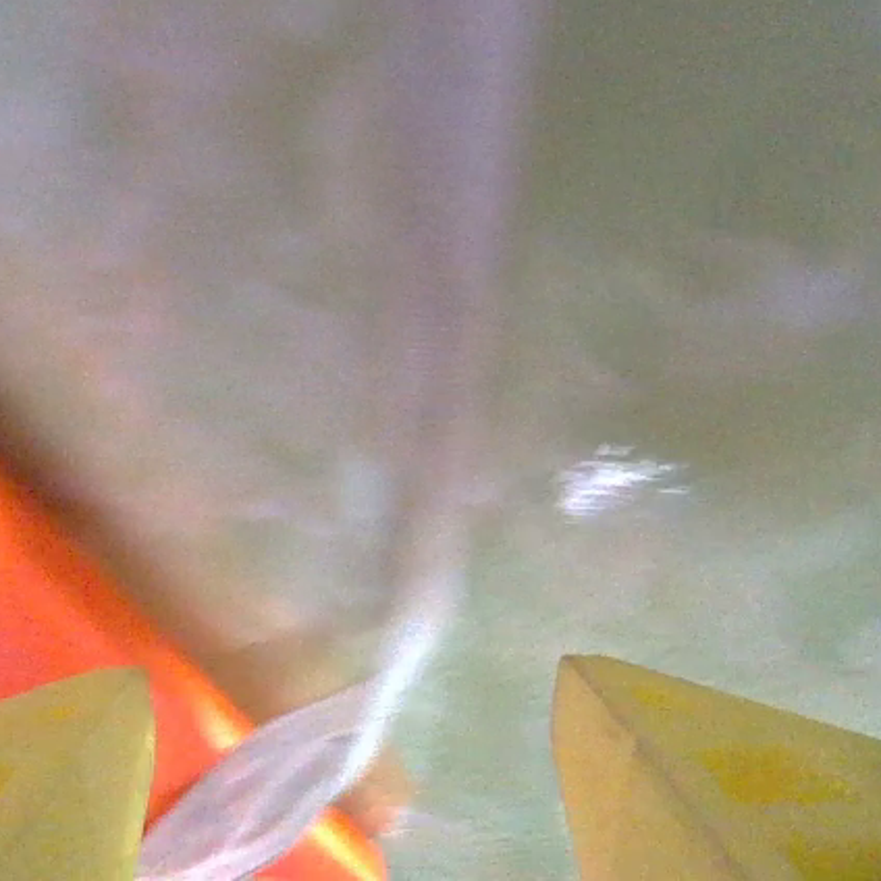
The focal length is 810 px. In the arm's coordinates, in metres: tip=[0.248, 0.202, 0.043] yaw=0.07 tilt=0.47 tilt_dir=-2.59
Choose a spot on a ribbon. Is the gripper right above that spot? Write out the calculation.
Ribbon: pixel (294, 780)
Where the gripper would land: (447, 499)
Error right in the picture ~ -0.027 m
Error up in the picture ~ -0.086 m
Picture right, in the arm's axes = (cos(yaw), sin(yaw)) = (cos(0.07), sin(0.07)) = (0.998, 0.070)
Picture up, in the arm's axes = (-sin(yaw), cos(yaw)) = (-0.070, 0.998)
Move = error right * picture right + error up * picture up = -0.027 * (0.998, 0.070) + (-0.086) * (-0.070, 0.998) = (-0.021, -0.088) m
Target = tip + move = (0.248, 0.202) + (-0.021, -0.088) = (0.227, 0.114) m
Distance to move = sqrt((-0.021)**2 + (-0.088)**2) = 0.090 m
Lined up (within 0.02 m)? 0.090 >= 0.02, so no
